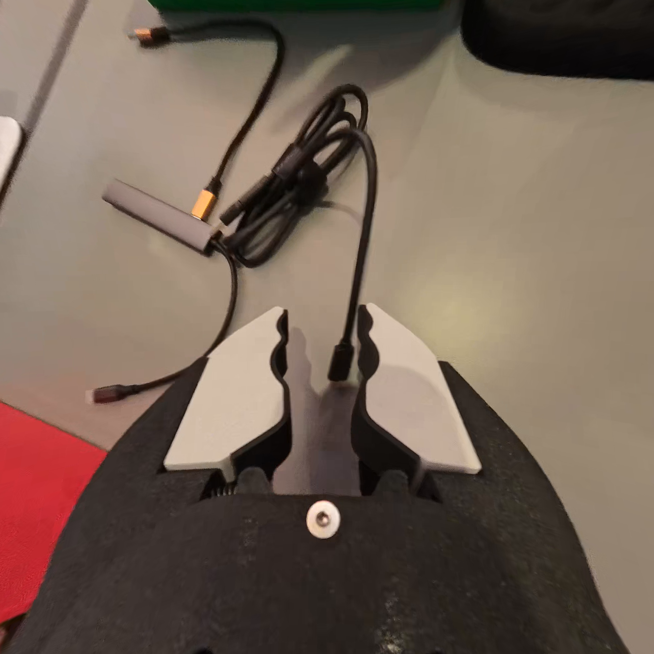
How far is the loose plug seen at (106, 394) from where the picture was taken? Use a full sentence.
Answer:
From the viewpoint of this photo, the loose plug seen at (106, 394) is 0.20 meters away.
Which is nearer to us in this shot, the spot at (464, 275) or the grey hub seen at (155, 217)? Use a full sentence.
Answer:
Between the spot at (464, 275) and the grey hub seen at (155, 217), the one that comes first in depth is the spot at (464, 275).
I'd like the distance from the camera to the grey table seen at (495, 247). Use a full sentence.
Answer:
In this image, the depth of the grey table seen at (495, 247) is roughly 0.15 meters.
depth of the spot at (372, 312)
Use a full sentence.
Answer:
The z-distance from the camera to the spot at (372, 312) is 0.12 meters.
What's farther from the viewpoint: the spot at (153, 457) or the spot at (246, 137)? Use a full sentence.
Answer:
Of the spot at (153, 457) and the spot at (246, 137), the one sitting further away is the spot at (246, 137).
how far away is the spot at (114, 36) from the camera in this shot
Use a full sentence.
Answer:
Along the camera's viewing axis, the spot at (114, 36) is 0.27 meters out.
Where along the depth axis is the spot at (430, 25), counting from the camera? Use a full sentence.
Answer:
The camera sees the spot at (430, 25) at a depth of 0.18 meters.
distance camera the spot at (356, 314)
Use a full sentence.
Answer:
Looking through the camera, the spot at (356, 314) is about 0.17 meters away.
